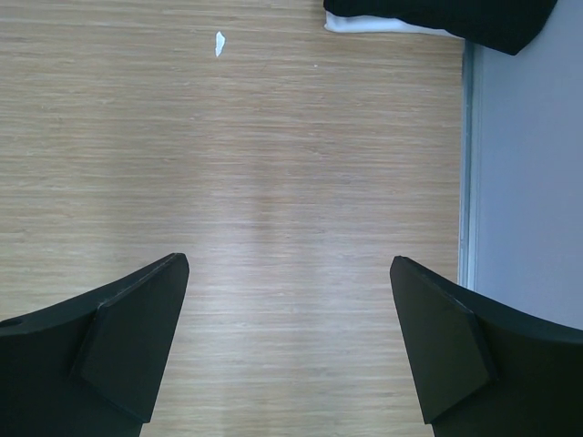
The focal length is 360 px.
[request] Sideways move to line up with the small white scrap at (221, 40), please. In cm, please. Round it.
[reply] It comes to 8 cm to the left.
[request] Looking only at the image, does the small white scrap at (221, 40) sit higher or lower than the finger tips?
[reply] In the image, the small white scrap at (221, 40) appears higher than the finger tips.
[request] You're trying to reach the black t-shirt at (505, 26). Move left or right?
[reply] My answer: right.
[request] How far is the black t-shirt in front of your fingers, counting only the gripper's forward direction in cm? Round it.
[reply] I'd say 32 cm.
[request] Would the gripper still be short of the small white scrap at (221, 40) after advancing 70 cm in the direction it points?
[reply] No.
